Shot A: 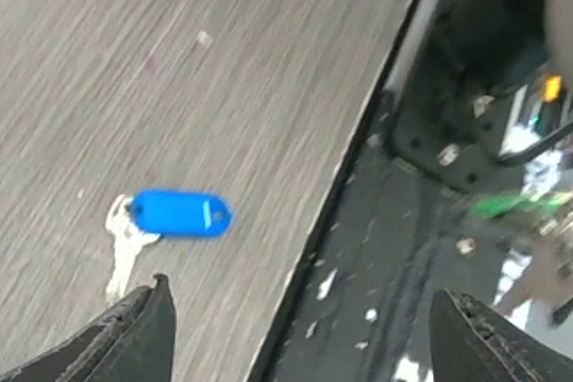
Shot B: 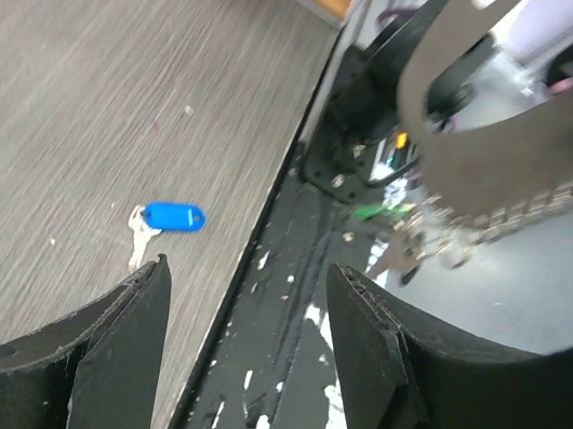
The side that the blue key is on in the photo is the left.
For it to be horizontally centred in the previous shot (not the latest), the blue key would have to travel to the right.
